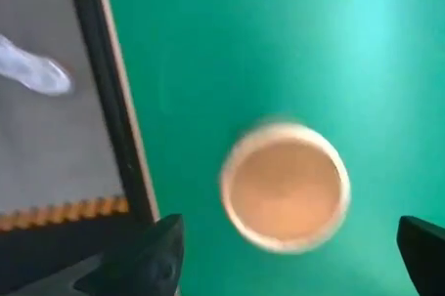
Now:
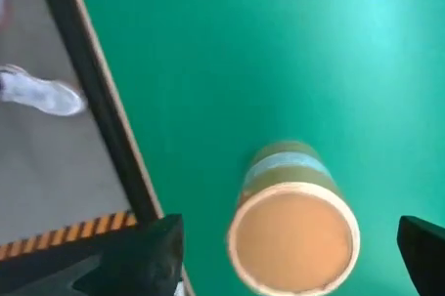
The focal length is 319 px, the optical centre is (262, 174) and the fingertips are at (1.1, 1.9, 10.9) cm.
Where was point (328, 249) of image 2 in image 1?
[316, 200]
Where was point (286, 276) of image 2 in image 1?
[272, 222]
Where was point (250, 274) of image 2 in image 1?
[240, 216]
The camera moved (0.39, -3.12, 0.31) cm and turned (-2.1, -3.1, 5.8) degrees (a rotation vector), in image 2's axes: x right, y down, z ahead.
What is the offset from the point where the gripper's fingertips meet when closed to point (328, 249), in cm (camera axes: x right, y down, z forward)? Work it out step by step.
Match in image 1: (316, 200)
Lens distortion: small
With the camera's turn undone = (316, 200) rotated by (2.1, 3.1, -5.8) degrees = (336, 182)
Parallax in y = 182 - 249 = -67 px
Pixels from centre = 182 - 174 = 8 px
Depth = (focal length · move down - pixels from centre · move ahead) / parallax = (319 · (-3.12) - 8 · 0.31) / (-67) = (-995.28 - 2.48) / (-67) = -997.76 / (-67) = 14.9 cm
Right of the camera = (x - centre x) · depth / focal length = (328 - 262) · 14.9 / 319 = 3.1 cm
Down from the camera = (y - centre y) · depth / focal length = (249 - 174) · 14.9 / 319 = 3.5 cm
From the fingertips = (right, down, depth) - fingertips = (3.1, 3.5, 14.9) - (1.1, 1.9, 10.9) = (2.0, 1.6, 4.0) cm
Is that point where the fingertips would close? no
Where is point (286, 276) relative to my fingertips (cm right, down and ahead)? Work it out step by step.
Match in image 1: (272, 222)
Lens distortion: small
With the camera's turn undone = (272, 222) rotated by (2.1, 3.1, -5.8) degrees = (293, 208)
Parallax in y = 208 - 276 = -68 px
Pixels from centre = 208 - 174 = 34 px
Depth = (focal length · move down - pixels from centre · move ahead) / parallax = (319 · (-3.12) - 34 · 0.31) / (-68) = (-995.28 - 10.54) / (-68) = -1005.82 / (-68) = 14.8 cm
Right of the camera = (x - centre x) · depth / focal length = (286 - 262) · 14.8 / 319 = 1.1 cm
Down from the camera = (y - centre y) · depth / focal length = (276 - 174) · 14.8 / 319 = 4.7 cm
From the fingertips = (right, down, depth) - fingertips = (1.1, 4.7, 14.8) - (1.1, 1.9, 10.9) = (0.0, 2.8, 3.9) cm
Is that point where the fingertips would close? no
